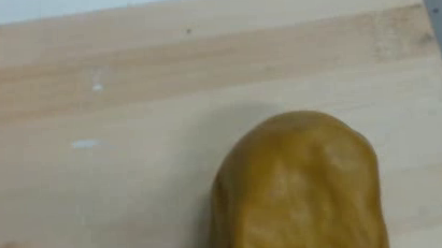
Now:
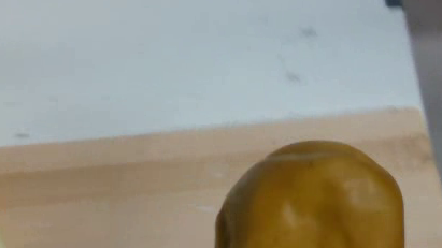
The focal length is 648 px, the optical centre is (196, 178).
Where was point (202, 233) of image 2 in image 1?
[78, 183]
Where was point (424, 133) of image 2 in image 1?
[418, 2]
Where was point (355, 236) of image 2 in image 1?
moved
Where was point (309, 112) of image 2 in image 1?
out of view
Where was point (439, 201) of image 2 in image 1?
out of view
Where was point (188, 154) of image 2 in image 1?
[49, 57]
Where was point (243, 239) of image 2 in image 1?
moved
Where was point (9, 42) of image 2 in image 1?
out of view
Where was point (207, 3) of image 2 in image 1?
out of view
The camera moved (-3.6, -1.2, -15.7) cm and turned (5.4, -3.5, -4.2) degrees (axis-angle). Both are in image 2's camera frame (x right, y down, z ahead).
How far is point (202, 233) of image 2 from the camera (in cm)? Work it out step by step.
Match in image 1: (78, 183)
Lens distortion: small
Without the rotation = (78, 183) rotated by (-5.4, 3.5, 4.2) degrees = (116, 237)
Shift in x = 116 − 202 = -86 px
Pixels from centre = 116 − 196 = -80 px
Depth = (focal length × move right − pixels from centre × move ahead) ÷ shift = (648 × (-3.6) − (-80) × (-15.7)) ÷ (-86) = (-2332.8 − 1256) ÷ (-86) = -3588.8 ÷ (-86) = 41.7 cm
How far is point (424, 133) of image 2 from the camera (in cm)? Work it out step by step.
Match in image 1: (418, 2)
Lens distortion: small
Without the rotation = (418, 2) rotated by (-5.4, 3.5, 4.2) degrees = (469, 81)
Shift in y = 81 − 133 = -52 px
Pixels from centre = 81 − 178 = -97 px
Depth = (focal length × move down − pixels from centre × move ahead) ÷ shift = (648 × (-1.2) − (-97) × (-15.7)) ÷ (-52) = (-777.6 − 1522.9) ÷ (-52) = -2300.5 ÷ (-52) = 44.2 cm
